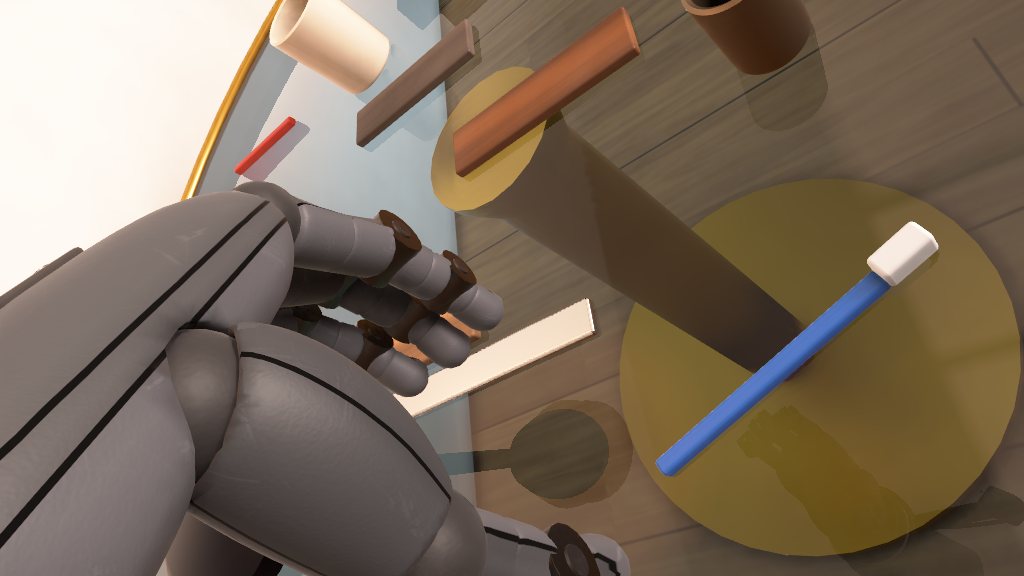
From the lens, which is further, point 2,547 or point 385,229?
point 385,229

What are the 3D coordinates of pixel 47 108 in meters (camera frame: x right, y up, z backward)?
(-0.673, 0.260, -0.955)

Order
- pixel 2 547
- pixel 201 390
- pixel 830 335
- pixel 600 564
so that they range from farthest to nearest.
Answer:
pixel 830 335, pixel 600 564, pixel 201 390, pixel 2 547

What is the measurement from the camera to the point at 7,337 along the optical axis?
0.07 meters

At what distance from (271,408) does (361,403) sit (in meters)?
0.01

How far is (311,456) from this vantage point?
0.250ft

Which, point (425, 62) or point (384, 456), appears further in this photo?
point (425, 62)

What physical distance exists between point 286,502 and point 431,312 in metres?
0.10

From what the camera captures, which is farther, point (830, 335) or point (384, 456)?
point (830, 335)

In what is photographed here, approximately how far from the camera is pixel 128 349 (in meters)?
0.07

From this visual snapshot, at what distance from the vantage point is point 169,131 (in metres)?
1.10

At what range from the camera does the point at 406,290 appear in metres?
0.16

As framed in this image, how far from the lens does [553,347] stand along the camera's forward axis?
354 millimetres

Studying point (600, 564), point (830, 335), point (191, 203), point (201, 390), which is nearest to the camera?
point (201, 390)

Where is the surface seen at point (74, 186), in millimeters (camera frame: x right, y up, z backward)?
(-622, 144, -937)

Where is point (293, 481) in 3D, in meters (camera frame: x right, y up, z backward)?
(-0.025, -0.022, -0.075)

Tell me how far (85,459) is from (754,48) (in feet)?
1.04

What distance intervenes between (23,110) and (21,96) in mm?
24

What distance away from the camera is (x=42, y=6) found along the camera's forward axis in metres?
1.02

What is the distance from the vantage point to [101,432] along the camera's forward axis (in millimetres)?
61

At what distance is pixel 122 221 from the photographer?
38.22 inches

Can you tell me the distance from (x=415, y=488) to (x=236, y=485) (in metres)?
0.02
